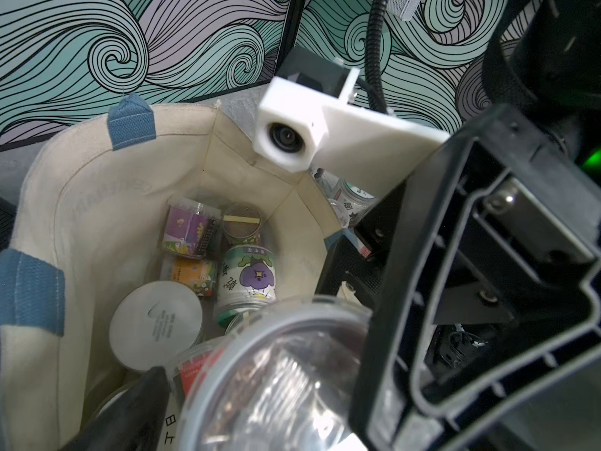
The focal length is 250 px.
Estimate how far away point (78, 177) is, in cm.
20.1
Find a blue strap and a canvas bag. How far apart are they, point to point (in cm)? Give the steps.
Blue strap: at (22, 291), depth ~ 12.8 cm
Canvas bag: at (106, 174), depth ~ 22.8 cm
Offset across the image ~ 8.1 cm
Depth offset = 22.8 - 12.8 = 10.0 cm
Straight-line distance = sqrt(offset across the image**2 + depth offset**2) = sqrt(8.1**2 + 10.0**2) = 12.9 cm
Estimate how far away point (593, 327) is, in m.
0.07
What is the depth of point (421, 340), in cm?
6.6
